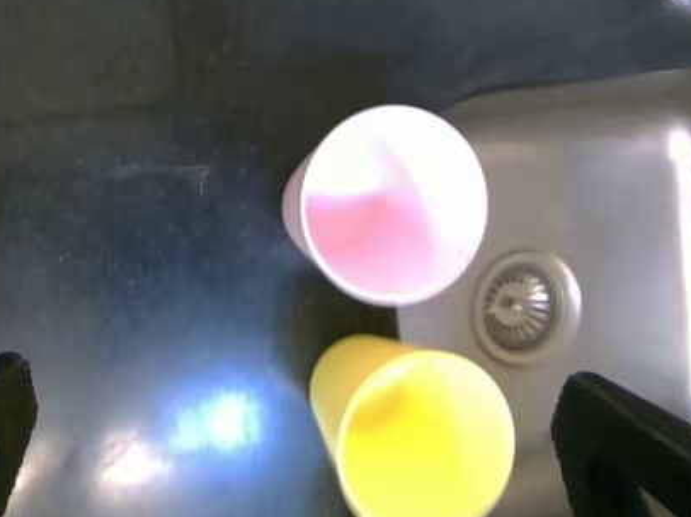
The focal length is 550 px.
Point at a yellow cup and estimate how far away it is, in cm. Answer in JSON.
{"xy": [407, 405], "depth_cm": 28.5}
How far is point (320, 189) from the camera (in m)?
0.297
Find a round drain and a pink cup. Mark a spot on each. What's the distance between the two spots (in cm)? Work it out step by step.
Round drain: at (528, 291), depth ≈ 33.3 cm
Pink cup: at (385, 193), depth ≈ 29.3 cm
Offset across the image ≈ 11.1 cm
Depth offset = 33.3 - 29.3 = 4.0 cm
Distance = √(offset across the image² + depth offset²) = √(11.1² + 4.0²) = 11.8 cm
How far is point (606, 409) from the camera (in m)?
0.077
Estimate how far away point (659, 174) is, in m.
0.353
